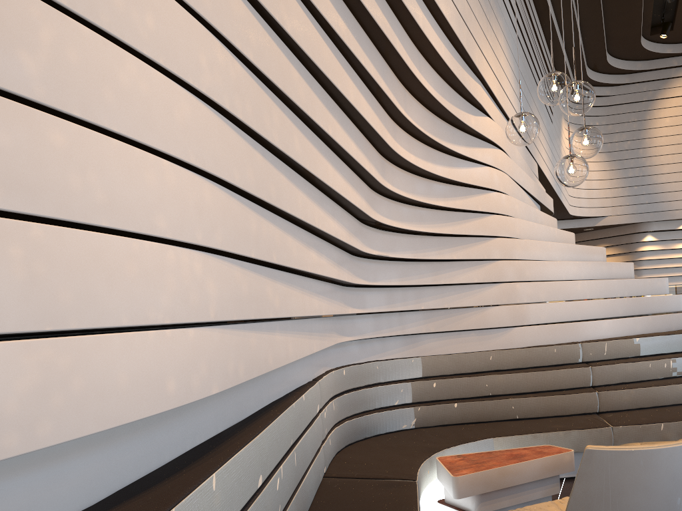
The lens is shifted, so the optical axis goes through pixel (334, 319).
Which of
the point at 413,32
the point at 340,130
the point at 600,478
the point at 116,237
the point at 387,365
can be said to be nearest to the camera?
the point at 116,237

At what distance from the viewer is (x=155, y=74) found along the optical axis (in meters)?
1.21

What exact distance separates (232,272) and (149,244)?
42 cm

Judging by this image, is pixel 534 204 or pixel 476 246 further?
pixel 534 204

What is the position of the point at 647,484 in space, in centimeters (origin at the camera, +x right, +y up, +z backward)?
(105, -56, -197)

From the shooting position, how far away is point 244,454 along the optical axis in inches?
65.6

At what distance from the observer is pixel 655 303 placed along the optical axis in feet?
18.7

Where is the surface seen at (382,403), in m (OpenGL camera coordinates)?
(0.35, -0.62, -4.29)

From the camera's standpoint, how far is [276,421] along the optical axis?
6.90 ft

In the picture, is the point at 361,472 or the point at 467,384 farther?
the point at 467,384

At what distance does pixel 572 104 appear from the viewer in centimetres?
285

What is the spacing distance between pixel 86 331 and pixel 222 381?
11201 mm

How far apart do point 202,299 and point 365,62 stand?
168 cm

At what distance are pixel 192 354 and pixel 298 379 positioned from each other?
165cm

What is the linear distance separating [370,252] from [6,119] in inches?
111

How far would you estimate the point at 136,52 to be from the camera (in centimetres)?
117

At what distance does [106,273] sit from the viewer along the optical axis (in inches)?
41.3

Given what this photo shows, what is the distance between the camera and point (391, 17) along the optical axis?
278 centimetres

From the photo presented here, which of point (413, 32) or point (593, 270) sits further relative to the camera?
point (593, 270)

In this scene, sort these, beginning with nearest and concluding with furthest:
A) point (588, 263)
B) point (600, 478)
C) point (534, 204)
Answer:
point (600, 478), point (588, 263), point (534, 204)

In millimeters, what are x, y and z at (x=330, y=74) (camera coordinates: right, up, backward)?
(-16, 938, -2248)

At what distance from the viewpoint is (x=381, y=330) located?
13.9 ft

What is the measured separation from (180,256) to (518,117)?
2268 mm
